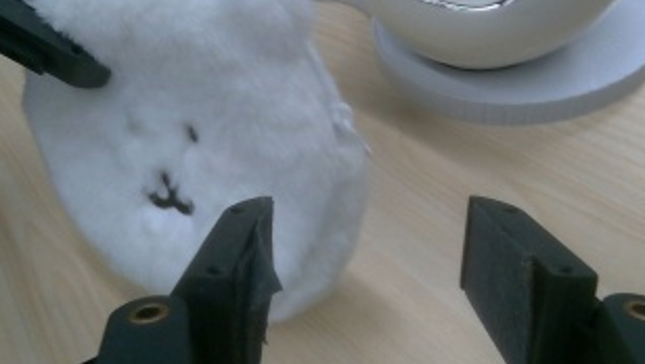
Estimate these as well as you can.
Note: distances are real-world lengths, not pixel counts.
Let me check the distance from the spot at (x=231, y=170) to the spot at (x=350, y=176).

4.1 cm.

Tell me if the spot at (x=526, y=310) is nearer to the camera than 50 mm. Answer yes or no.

No.

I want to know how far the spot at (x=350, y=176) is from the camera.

14.7 cm.

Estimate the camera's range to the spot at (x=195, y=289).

6.9 cm.

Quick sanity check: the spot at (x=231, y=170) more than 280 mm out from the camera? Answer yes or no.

No.

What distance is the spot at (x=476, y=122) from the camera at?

24.5 cm.

